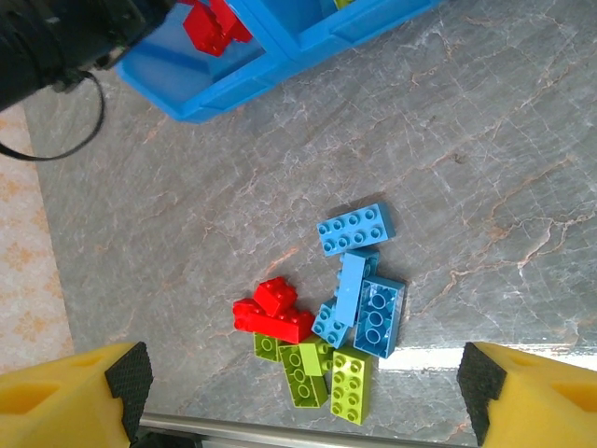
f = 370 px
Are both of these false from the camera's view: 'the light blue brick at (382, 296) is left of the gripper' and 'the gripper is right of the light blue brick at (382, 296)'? yes
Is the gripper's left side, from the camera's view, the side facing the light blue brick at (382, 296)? no
